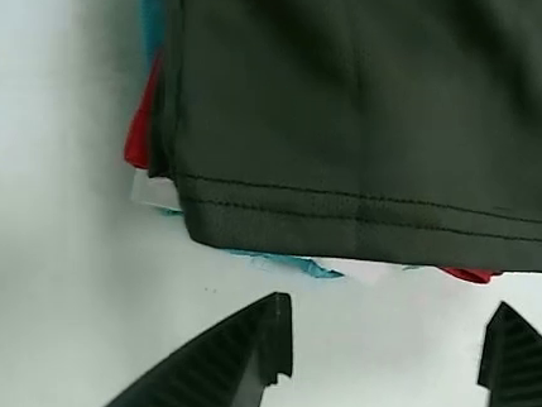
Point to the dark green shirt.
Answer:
[387, 67]

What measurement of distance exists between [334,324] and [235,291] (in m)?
0.044

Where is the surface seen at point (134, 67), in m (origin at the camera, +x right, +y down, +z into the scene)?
(-0.055, -0.055, 0.240)

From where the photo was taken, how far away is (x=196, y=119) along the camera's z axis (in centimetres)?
15.9

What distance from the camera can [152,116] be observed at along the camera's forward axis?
178 mm

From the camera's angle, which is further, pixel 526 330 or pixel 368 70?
pixel 368 70

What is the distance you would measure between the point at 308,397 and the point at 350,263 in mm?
64

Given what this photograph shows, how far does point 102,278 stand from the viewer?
229 millimetres

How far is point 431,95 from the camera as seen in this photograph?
0.531 feet

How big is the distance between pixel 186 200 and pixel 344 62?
0.056 meters

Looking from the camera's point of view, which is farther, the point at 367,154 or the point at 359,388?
the point at 359,388

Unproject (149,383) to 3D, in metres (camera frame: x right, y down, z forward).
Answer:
(-0.021, 0.032, 0.101)

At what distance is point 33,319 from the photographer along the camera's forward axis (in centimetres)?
22.4

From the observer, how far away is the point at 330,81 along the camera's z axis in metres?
0.155

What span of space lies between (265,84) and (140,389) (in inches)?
3.59

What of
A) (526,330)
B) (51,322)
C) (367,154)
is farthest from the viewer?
(51,322)

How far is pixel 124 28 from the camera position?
0.791 ft

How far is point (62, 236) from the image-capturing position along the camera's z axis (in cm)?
22.9
